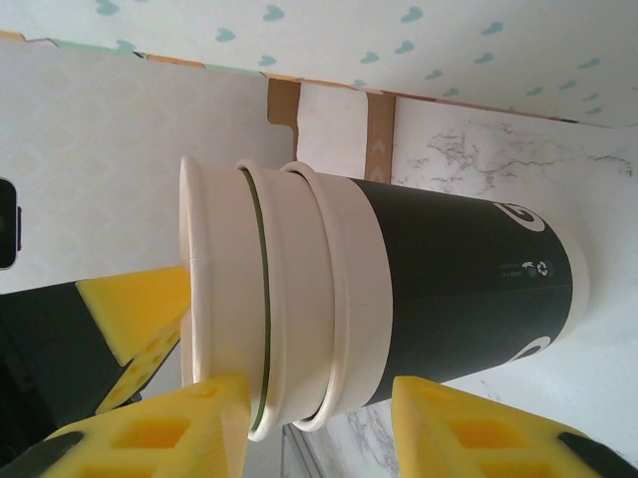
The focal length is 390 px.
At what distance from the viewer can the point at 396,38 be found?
6.8 cm

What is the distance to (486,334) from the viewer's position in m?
0.122

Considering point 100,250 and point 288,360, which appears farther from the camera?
point 100,250

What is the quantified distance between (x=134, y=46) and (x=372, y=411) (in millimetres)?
345

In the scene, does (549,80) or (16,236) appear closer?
(549,80)

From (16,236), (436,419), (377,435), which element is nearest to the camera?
(436,419)

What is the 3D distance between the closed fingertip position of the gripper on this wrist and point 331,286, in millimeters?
26

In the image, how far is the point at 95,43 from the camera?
6.4 cm

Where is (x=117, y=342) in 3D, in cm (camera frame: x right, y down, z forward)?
(-7.1, 3.5, 13.8)

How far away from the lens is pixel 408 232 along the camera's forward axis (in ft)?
0.371

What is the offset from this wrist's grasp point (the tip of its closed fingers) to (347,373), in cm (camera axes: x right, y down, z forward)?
(0.7, -0.3, 0.6)

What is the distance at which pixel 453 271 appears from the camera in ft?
0.375

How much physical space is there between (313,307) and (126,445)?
0.154ft

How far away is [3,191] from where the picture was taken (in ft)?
0.584

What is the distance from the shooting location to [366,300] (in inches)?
3.92

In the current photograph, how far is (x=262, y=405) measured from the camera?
0.314ft

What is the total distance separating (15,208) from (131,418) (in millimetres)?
167

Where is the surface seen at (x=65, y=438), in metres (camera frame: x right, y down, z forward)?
(-0.041, 0.032, 0.062)

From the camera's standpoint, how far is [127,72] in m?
0.488

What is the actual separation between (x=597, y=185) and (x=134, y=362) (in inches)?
7.53

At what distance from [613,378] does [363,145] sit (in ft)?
0.753

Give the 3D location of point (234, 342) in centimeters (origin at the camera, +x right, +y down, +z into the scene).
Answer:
(-1.9, 2.2, 8.8)

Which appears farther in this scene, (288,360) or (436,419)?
(288,360)

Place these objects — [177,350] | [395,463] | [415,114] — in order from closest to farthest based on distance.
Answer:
1. [415,114]
2. [395,463]
3. [177,350]

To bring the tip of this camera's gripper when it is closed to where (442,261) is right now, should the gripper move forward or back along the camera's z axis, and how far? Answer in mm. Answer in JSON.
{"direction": "forward", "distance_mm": 21}

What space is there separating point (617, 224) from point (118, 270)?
53.7 cm

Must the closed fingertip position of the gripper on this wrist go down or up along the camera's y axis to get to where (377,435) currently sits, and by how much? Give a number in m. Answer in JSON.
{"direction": "down", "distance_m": 0.131}
